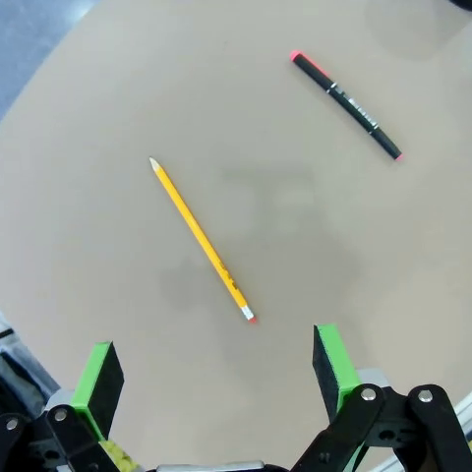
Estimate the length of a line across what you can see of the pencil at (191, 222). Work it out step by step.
Physical size ≈ 18.5 cm
Edge pixels: (151, 157), (254, 322)
Size in pixels = √((254 - 151)² + (322 - 157)²) = 195 px
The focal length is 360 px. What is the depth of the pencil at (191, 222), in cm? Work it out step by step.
Distance from the camera = focal length · physical size / size in pixels = 360 · 18.5 / 195 = 34.2 cm
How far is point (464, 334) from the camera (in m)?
0.286
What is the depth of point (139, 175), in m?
0.344
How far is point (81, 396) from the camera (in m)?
0.110
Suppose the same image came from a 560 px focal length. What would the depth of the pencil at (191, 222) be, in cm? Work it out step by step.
Distance from the camera = focal length · physical size / size in pixels = 560 · 18.5 / 195 = 53.1 cm
